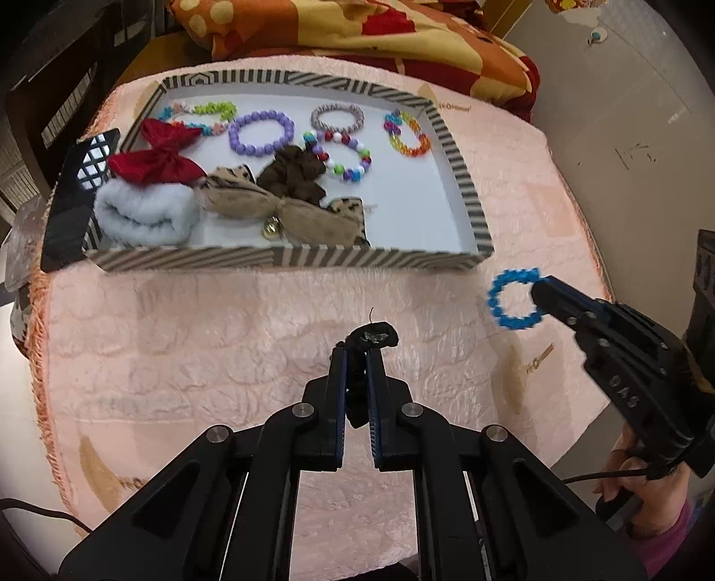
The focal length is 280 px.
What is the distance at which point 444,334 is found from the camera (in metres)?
0.222

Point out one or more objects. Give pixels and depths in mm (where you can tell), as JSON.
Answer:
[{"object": "blue bead bracelet", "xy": [510, 300]}, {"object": "black scrunchie", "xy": [373, 338], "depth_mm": 120}, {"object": "brown scrunchie", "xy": [295, 172], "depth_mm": 199}, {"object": "small bell", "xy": [271, 229], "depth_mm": 192}, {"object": "translucent rainbow bracelet", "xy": [407, 134]}, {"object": "multicoloured bead bracelet", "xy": [344, 154]}]

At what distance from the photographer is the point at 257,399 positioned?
165mm

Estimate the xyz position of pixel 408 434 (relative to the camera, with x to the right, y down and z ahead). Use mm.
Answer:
(16, 41, 71)

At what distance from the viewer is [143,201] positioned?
0.139 metres

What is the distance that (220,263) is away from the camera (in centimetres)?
17.2

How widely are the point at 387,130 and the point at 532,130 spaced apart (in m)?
0.373

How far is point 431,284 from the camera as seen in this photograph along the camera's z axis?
23.2 centimetres

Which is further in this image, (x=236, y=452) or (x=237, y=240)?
(x=237, y=240)

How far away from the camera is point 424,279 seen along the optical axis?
23.1 cm

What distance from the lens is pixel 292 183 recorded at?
19.9 cm

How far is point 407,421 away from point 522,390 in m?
0.232

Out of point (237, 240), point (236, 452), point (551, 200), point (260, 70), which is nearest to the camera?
point (236, 452)

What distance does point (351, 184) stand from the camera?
237mm

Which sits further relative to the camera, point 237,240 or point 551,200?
point 551,200

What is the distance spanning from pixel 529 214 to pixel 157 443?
0.484m

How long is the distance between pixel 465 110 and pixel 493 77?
0.088 metres

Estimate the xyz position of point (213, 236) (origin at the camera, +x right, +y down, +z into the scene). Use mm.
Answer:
(-106, -42, 186)
